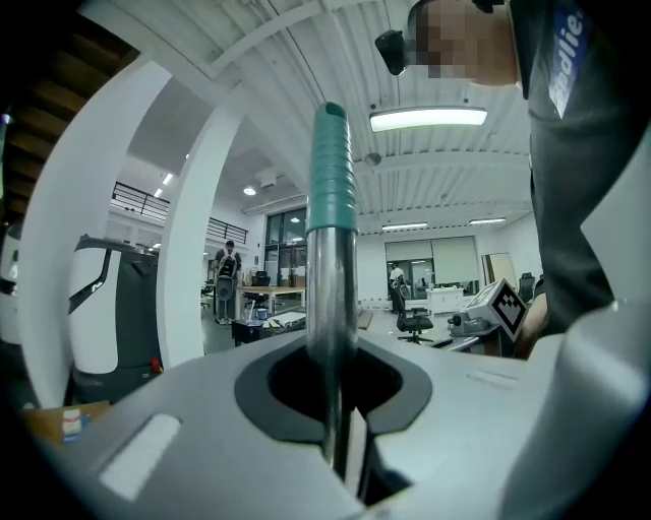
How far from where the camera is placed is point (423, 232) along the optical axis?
4.929 m

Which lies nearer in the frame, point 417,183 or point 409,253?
point 417,183

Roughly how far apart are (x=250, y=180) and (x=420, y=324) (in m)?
7.124

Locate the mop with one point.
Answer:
[330, 203]

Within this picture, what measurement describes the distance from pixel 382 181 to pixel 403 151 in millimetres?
742

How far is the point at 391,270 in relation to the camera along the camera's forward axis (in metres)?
5.311

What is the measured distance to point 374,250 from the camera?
561.8 centimetres

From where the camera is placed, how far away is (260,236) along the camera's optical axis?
7216mm

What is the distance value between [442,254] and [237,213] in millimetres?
9089

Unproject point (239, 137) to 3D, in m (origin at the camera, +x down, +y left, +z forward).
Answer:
(-3.409, 2.550, 3.424)

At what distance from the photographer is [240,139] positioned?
3.506 metres

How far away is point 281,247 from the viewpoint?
7.015 m

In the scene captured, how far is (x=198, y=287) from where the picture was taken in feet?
2.305

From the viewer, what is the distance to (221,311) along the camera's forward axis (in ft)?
8.221

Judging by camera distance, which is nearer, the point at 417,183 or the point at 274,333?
the point at 274,333

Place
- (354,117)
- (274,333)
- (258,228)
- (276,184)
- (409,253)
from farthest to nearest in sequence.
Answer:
(258,228) > (276,184) > (409,253) > (354,117) > (274,333)

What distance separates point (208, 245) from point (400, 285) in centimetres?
755.1

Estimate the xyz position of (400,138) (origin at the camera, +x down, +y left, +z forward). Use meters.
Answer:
(-1.467, -0.912, 1.545)
